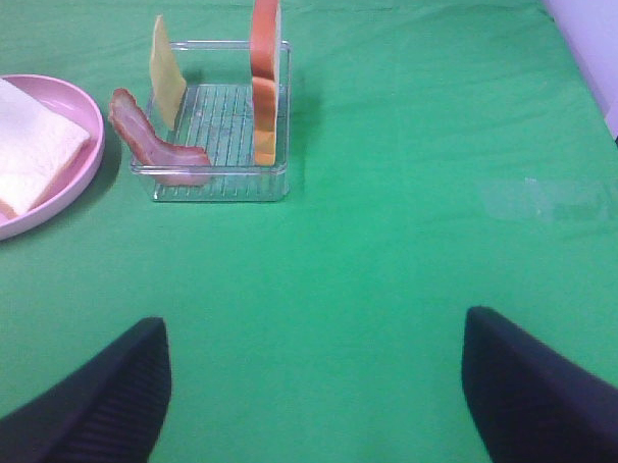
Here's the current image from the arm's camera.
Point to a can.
No can in this image

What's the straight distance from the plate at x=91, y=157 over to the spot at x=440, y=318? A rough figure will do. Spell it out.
Thirteen inches

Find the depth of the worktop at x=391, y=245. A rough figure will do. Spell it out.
Seventeen inches

